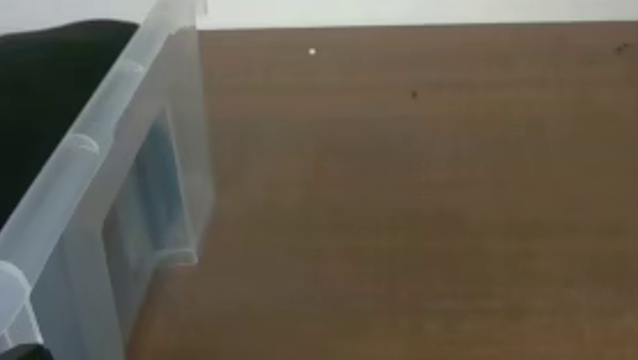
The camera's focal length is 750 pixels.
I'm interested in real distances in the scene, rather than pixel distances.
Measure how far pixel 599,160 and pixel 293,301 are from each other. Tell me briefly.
Straight line: 20.0 cm.
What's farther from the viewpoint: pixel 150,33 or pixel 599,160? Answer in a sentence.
The farther one is pixel 599,160.
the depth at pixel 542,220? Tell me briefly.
Roughly 38.8 cm from the viewpoint.
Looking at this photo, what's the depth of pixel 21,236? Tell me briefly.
Looks like 19.6 cm.
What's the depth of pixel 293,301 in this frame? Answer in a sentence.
It's 36.3 cm away.
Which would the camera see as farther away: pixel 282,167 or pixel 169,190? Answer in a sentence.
Pixel 282,167 is further away.
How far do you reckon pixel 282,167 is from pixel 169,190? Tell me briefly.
10.7 cm or so.
